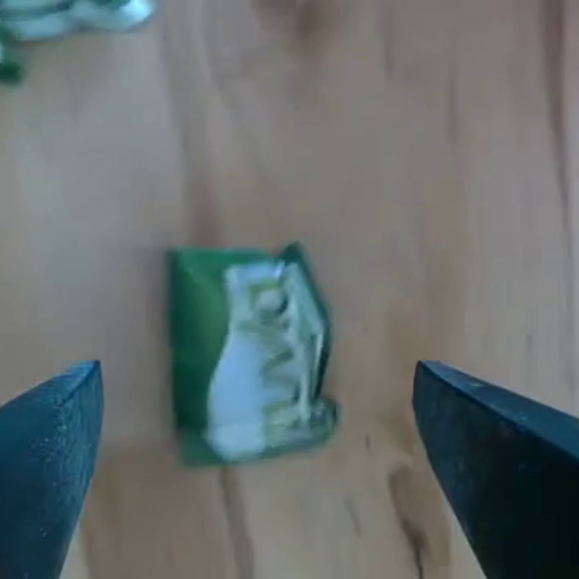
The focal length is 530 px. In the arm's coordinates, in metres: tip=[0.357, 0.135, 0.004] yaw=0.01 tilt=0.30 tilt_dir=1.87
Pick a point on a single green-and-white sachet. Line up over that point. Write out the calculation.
Single green-and-white sachet: at (250, 356)
Where the gripper would land: (265, 374)
Error right in the picture ≈ -0.003 m
Error up in the picture ≈ 0.004 m
Picture right, in the arm's axes = (cos(yaw), sin(yaw)) = (cos(0.01), sin(0.01)) = (1.000, 0.010)
Picture up, in the arm's axes = (-sin(yaw), cos(yaw)) = (-0.010, 1.000)
Move = error right * picture right + error up * picture up = -0.003 * (1.000, 0.010) + 0.004 * (-0.010, 1.000) = (-0.003, 0.004) m
New position = tip + move = (0.357, 0.135) + (-0.003, 0.004) = (0.354, 0.139) m
Length of the move = sqrt((-0.003)^2 + 0.004^2) = 0.005 m
Lined up before the move (within 0.02 m)? 0.005 < 0.02, so yes
